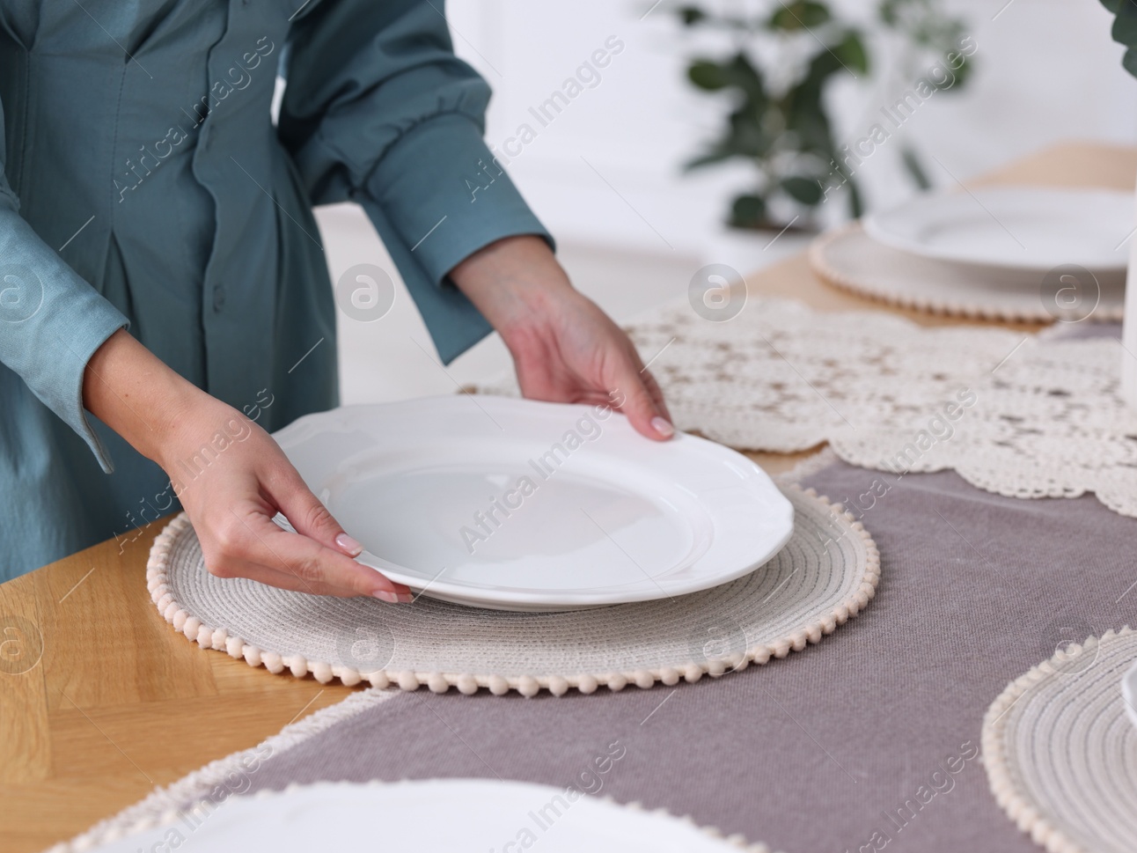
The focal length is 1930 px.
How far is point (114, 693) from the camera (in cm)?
86.9
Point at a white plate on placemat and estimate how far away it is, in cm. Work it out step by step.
Pixel: (537, 500)
Edges: (296, 466), (790, 534)
Span in the image = √((790 - 296)² + (534 - 466)²) = 499 px
True span ≈ 26.0 cm
Distance = focal length · true span / span in the image = 1930 · 26.0 / 499 = 100.6 cm
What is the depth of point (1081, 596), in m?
0.946
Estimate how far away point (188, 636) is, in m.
0.907
